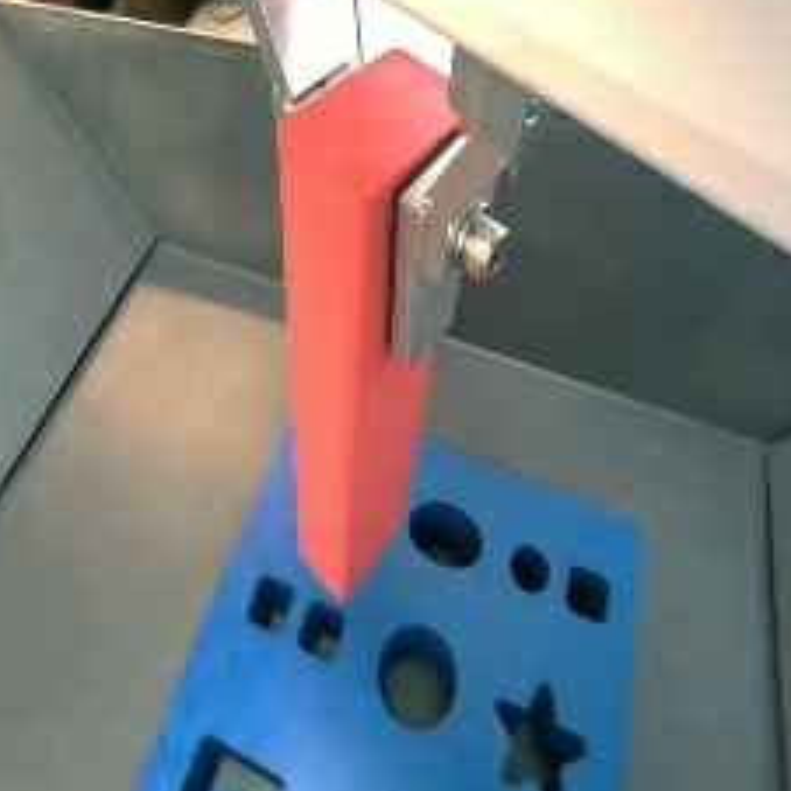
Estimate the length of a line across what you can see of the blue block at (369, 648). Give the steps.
Physical size ≈ 23.8 cm
Opposite edges: (196, 640), (630, 661)
Apparent size = sqrt((630 - 196)^2 + (661 - 640)^2) = 435 px
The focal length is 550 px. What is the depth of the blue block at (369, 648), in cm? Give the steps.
Distance from the camera = focal length * physical size / apparent size = 550 * 23.8 / 435 = 30.1 cm
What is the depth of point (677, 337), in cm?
38.9
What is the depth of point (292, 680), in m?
0.297
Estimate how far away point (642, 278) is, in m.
0.380
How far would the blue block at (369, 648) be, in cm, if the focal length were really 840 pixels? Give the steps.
Distance from the camera = focal length * physical size / apparent size = 840 * 23.8 / 435 = 46.0 cm
